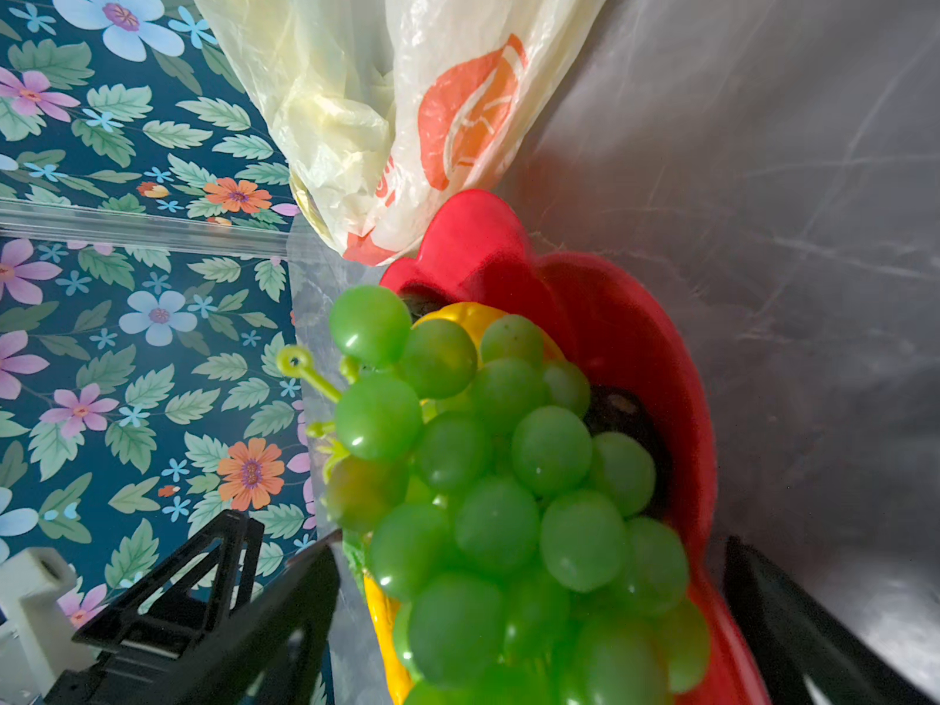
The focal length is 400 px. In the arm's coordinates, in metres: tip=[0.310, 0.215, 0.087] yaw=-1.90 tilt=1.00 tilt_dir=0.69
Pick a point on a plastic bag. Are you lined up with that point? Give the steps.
Plastic bag: at (399, 94)
Spot straight below the gripper: (689, 492)
Gap right in the image ≈ -0.066 m
Gap up in the image ≈ 0.133 m
Image right, in the arm's axes = (cos(yaw), sin(yaw)) = (cos(-1.90), sin(-1.90)) = (-0.323, -0.946)
Image up, in the arm's axes = (-sin(yaw), cos(yaw)) = (0.946, -0.323)
Move = gap right × image right + gap up × image up = -0.066 × (-0.323, -0.946) + 0.133 × (0.946, -0.323) = (0.147, 0.019) m
Target = tip + move = (0.310, 0.215) + (0.147, 0.019) = (0.457, 0.234) m
Length of the move = √(0.147² + 0.019²) = 0.148 m
Lined up (within 0.02 m)? 0.148 ≥ 0.02, so no
